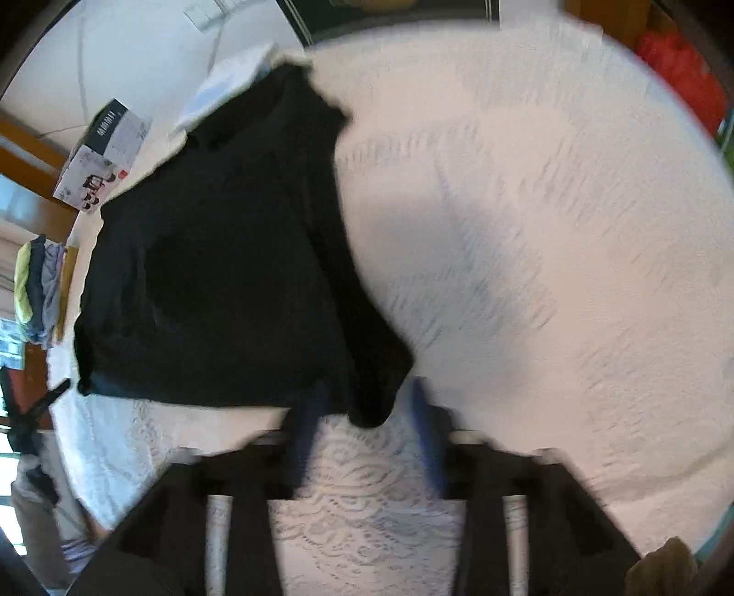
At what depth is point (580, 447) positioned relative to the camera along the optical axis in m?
0.10

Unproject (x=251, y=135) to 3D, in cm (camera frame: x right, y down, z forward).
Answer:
(-10.7, -16.2, 21.3)

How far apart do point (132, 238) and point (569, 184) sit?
1.466 ft

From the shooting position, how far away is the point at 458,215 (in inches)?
5.67

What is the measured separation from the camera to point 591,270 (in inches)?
4.47

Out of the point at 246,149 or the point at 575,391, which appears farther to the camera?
the point at 246,149

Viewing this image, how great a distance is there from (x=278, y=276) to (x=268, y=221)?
44mm

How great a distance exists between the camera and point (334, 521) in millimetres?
136

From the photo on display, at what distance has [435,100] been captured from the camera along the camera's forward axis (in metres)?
0.16

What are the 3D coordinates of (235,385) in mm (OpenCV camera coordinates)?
(-89, 53, 173)

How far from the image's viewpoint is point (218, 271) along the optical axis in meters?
0.19

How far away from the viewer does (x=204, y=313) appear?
189mm

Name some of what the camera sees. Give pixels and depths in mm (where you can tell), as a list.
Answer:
- printed cardboard box (103, 156)
- garment (220, 275): 191 mm

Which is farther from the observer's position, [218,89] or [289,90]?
[218,89]

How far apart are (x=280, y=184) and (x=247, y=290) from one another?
81 mm

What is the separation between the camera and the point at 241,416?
0.17 metres

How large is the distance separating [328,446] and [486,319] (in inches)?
4.33

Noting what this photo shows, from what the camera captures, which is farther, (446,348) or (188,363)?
(188,363)
